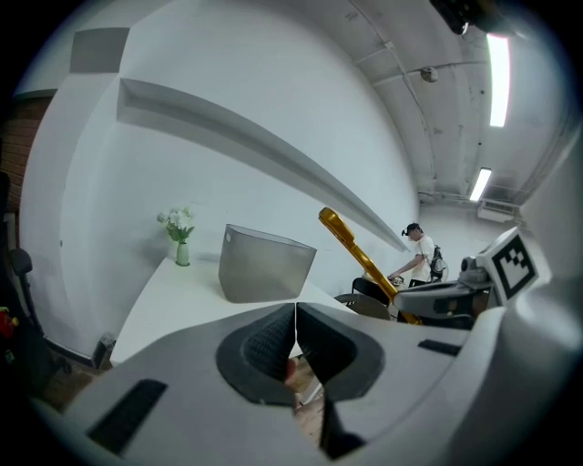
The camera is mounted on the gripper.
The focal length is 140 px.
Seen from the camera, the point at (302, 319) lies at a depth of 0.10 m.
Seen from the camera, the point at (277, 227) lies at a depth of 0.89 m.
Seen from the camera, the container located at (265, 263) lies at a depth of 0.44 m.
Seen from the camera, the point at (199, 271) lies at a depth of 0.52 m.
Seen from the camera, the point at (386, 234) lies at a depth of 2.11 m.
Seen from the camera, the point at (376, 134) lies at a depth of 1.25 m.
